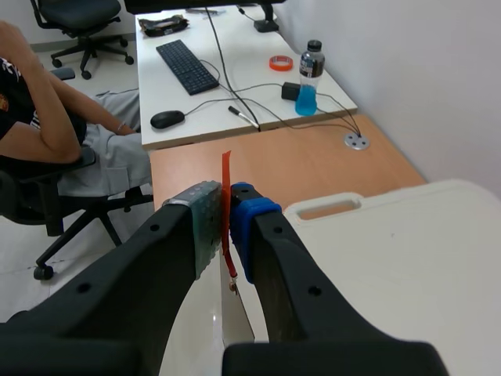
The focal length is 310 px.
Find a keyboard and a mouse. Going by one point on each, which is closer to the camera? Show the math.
Keyboard: pixel (196, 78), depth ≈ 107.7 cm
Mouse: pixel (162, 121), depth ≈ 91.0 cm
Comparison: 91.0 < 107.7
Answer: mouse
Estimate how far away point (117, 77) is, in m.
2.44
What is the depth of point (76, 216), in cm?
151.1
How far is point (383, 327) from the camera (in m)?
0.36
